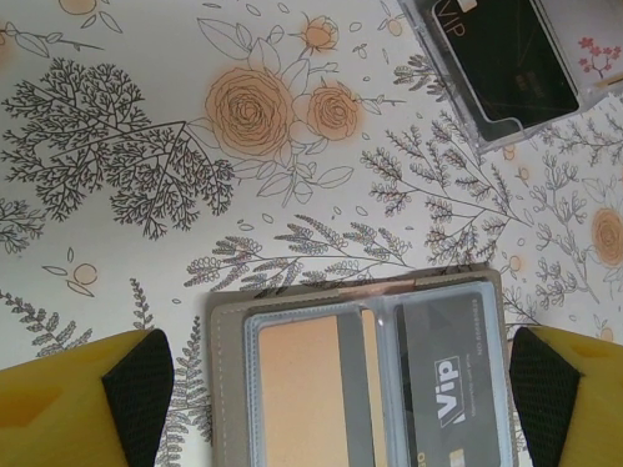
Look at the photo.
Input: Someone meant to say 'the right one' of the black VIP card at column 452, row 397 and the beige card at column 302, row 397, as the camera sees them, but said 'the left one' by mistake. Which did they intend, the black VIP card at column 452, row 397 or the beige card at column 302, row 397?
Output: The black VIP card.
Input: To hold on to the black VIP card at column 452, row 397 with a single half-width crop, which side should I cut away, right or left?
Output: Left.
